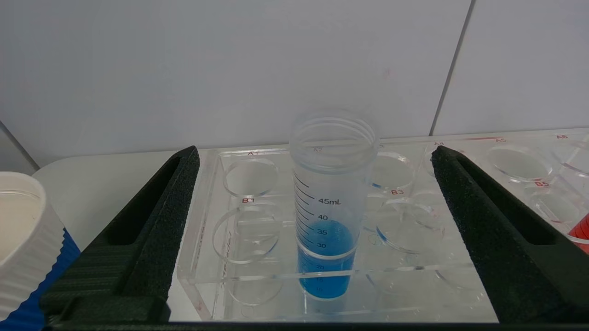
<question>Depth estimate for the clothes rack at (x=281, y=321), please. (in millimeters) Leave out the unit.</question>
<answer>no clothes rack in this image</answer>
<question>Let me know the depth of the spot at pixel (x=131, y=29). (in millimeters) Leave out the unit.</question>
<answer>228</answer>
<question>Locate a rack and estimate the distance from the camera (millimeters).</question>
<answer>(x=239, y=275), 200 mm</answer>
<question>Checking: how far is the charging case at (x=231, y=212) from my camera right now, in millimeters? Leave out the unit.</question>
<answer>charging case not visible</answer>
